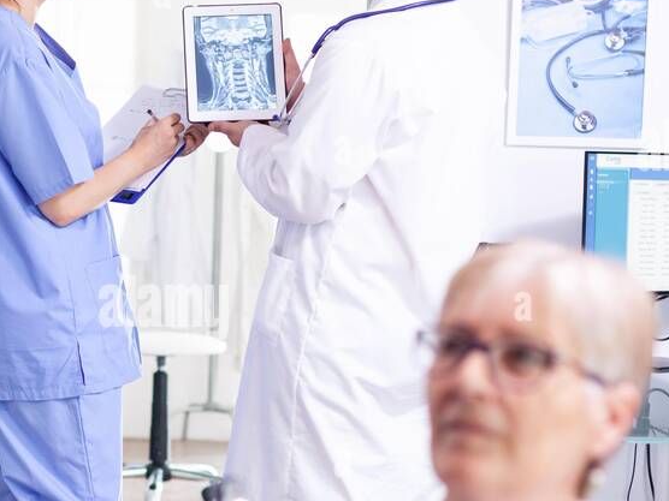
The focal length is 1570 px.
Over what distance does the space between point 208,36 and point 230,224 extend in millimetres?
1353

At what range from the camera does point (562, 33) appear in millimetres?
3710

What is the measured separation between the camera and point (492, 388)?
1.32m

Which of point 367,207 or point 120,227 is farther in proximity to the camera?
point 120,227

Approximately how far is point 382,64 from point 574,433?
1.22 m

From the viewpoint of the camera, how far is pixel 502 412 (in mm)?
1319

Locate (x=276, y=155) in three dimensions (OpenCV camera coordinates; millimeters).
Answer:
(-91, -147, 2459)

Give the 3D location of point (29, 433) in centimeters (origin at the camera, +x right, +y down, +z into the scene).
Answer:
(-54, 32, 272)

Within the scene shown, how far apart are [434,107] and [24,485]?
977 mm

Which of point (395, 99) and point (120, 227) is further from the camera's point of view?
point (120, 227)

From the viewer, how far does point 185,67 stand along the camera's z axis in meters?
2.60

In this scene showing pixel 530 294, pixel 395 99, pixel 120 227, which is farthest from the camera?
pixel 120 227

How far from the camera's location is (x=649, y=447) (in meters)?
3.38

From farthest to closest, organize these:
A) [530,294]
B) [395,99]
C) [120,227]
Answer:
[120,227], [395,99], [530,294]

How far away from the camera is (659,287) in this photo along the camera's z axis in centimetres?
367

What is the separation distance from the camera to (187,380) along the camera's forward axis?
3.95 m

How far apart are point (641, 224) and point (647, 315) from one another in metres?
2.32

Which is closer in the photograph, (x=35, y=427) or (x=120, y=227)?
(x=35, y=427)

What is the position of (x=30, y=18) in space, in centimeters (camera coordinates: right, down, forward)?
(-53, -41, 276)

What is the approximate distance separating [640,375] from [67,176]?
4.94ft

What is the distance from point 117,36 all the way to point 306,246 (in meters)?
1.45

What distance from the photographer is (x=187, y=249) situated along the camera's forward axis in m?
3.87

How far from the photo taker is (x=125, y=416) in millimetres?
3940
